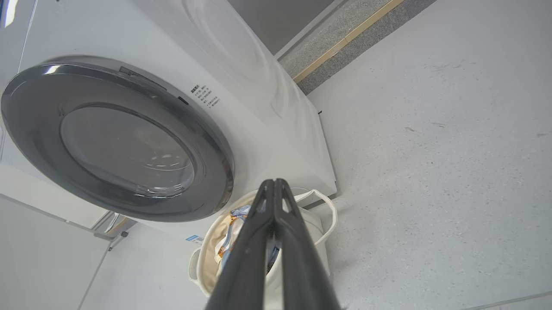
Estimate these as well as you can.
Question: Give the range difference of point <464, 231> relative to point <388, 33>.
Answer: roughly -20.4 inches

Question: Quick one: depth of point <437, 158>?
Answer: roughly 19.7 inches

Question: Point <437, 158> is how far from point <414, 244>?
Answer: roughly 8.5 inches

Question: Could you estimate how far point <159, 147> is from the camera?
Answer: roughly 21.1 inches

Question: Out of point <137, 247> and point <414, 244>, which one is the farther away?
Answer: point <137, 247>

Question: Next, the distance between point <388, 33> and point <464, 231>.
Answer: roughly 34.0 inches

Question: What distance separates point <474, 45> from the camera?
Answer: roughly 23.5 inches

